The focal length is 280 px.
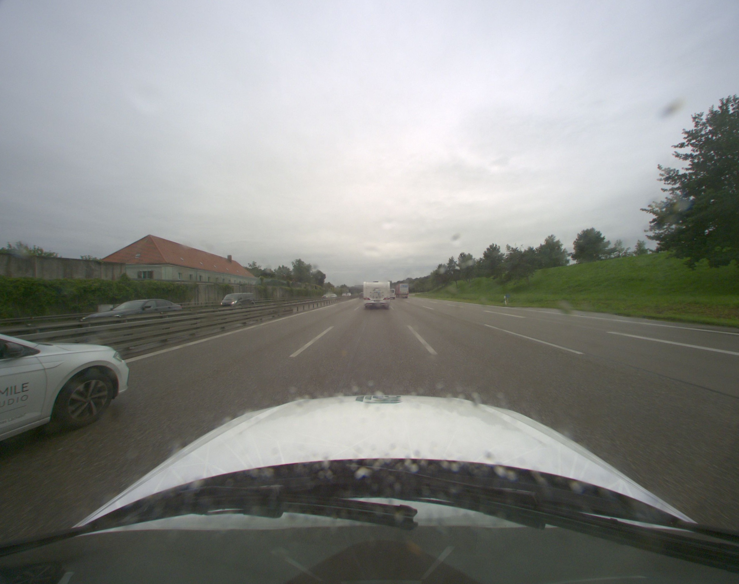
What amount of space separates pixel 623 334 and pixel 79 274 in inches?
1738

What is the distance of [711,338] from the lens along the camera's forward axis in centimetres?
863

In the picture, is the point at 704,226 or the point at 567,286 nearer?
the point at 704,226

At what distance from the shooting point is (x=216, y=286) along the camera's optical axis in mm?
48164

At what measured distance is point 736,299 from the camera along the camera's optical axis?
14585mm

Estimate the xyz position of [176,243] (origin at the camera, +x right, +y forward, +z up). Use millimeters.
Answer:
(-37878, 52733, 8810)

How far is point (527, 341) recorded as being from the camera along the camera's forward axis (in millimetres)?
8213

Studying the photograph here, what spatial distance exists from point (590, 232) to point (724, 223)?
142 ft

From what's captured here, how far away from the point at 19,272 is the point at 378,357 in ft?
122

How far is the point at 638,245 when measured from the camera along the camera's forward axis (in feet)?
248

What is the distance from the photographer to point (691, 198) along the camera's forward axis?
20.7 metres

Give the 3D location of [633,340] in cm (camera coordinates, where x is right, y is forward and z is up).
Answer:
(781, 834, -148)

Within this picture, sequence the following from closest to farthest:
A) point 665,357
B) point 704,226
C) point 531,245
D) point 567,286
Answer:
point 665,357 → point 704,226 → point 567,286 → point 531,245

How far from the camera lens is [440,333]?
9917 millimetres

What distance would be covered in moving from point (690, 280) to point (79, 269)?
57.5 m

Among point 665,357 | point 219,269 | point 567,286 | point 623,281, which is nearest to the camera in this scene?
point 665,357

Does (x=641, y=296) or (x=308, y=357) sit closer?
(x=308, y=357)

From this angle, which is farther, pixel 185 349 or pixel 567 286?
pixel 567 286

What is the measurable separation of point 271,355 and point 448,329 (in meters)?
7.01

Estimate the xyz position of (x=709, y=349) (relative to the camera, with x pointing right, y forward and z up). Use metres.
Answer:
(8.40, 6.94, -1.46)

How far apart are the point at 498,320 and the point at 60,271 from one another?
40.0 meters

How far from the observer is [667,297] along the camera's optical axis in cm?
1886

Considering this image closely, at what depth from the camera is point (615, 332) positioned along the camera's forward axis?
9828 millimetres
